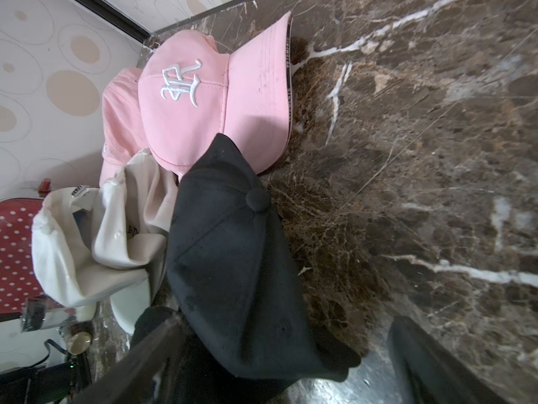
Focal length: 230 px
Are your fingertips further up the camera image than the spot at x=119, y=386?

Yes.

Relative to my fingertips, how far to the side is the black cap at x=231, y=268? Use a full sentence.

The lateral move that lines the hand up with the black cap at x=231, y=268 is 3.4 centimetres left.

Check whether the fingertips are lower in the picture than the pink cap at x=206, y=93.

Yes.

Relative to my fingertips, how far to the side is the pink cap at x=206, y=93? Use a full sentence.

The lateral move that lines the hand up with the pink cap at x=206, y=93 is 8.5 centimetres left.

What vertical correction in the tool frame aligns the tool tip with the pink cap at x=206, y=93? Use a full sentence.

Viewed through the wrist-mounted camera, the pink cap at x=206, y=93 is displaced vertically from the gripper's boresight by 7.6 centimetres up.

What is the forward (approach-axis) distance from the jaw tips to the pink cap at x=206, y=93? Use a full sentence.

Ignoring sideways offset, the pink cap at x=206, y=93 is ahead of the fingertips along the tool axis by 18.8 centimetres.

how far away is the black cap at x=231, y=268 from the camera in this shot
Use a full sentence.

The z-distance from the camera to the black cap at x=231, y=268 is 13.5 centimetres.

